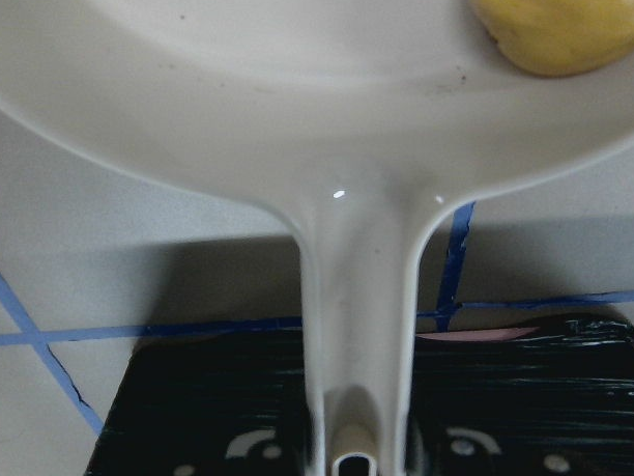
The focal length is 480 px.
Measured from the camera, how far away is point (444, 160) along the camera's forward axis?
6.13 inches

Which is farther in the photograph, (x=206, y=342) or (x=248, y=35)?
(x=206, y=342)

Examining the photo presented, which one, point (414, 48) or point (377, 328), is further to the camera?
point (414, 48)

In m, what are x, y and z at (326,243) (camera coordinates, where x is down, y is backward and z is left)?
(0.002, -0.144, -0.003)

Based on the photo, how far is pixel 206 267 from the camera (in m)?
0.25

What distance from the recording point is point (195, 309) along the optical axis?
0.872 ft

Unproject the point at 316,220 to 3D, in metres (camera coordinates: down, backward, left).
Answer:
(-0.005, -0.142, 0.000)

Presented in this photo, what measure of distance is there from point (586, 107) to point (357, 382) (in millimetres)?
109

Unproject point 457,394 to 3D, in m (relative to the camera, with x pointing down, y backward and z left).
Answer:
(0.081, -0.248, -0.072)

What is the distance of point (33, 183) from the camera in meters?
0.21

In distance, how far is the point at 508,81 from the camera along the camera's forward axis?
16.3 cm

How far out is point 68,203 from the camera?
0.22m

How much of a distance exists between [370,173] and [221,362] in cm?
16.0

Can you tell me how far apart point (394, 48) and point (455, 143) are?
45 mm

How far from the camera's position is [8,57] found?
121mm

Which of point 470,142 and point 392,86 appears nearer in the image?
point 470,142

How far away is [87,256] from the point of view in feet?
0.78

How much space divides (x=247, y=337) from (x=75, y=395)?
0.13 metres

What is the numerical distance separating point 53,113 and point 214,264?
0.431 feet

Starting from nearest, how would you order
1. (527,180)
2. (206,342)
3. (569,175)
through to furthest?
(527,180) < (569,175) < (206,342)

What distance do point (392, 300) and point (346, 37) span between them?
96 millimetres

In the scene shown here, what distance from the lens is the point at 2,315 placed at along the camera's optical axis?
0.26m

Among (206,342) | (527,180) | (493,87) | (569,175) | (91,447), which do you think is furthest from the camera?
(91,447)
